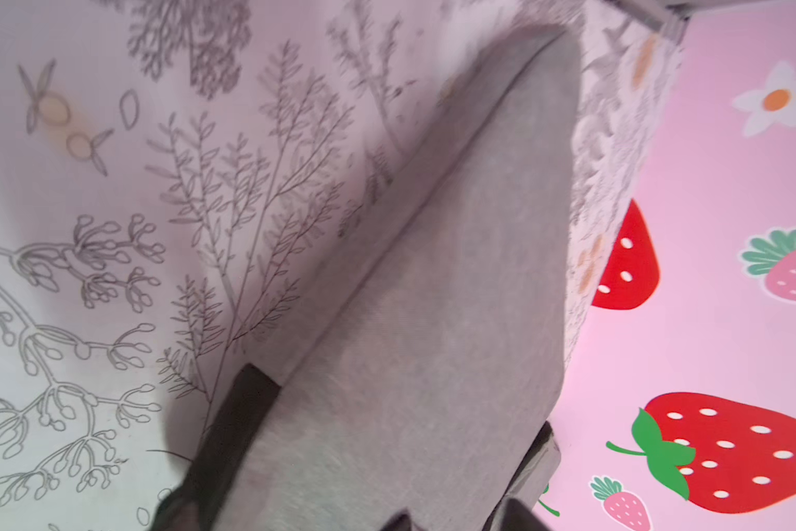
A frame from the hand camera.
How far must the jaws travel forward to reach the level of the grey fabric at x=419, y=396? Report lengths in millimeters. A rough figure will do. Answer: About 84 millimetres, forward only.
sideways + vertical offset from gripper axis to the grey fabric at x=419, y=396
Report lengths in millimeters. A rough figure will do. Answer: Move the gripper 35 millimetres right and 32 millimetres down.
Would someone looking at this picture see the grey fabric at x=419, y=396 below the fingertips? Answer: No.
